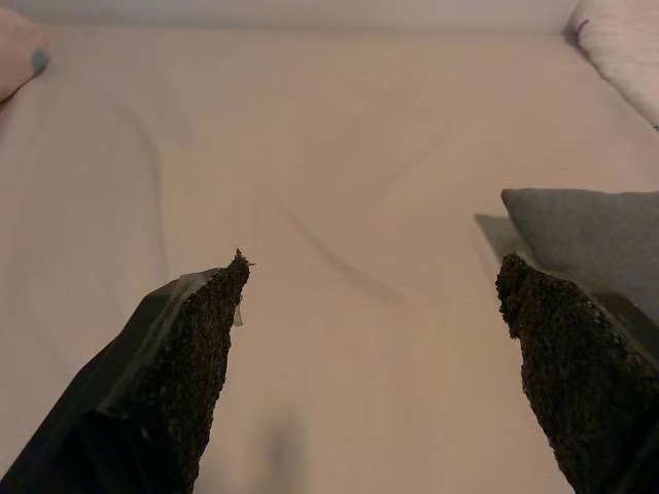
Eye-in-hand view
Report the depth value at the spot at pixel (373, 14).
A: 444 millimeters
B: 818 millimeters
C: 131 millimeters
D: 241 millimeters
B
camera to the spot at pixel (184, 380) distance pls
A: 106 millimeters
B: 47 millimeters
C: 71 millimeters
D: 160 millimeters
C
Tell me how far into the scene the spot at pixel (548, 244) sits, measured from the camera.
A: 265 millimeters
B: 387 millimeters
B
Tell me how far into the scene the spot at pixel (395, 389) sits, measured from the camera.
A: 159 millimeters
B: 740 millimeters
C: 343 millimeters
D: 74 millimeters
C
Give me the direct distance from the spot at pixel (184, 380) to the spot at pixel (548, 244).
A: 820 millimeters
B: 391 millimeters
B
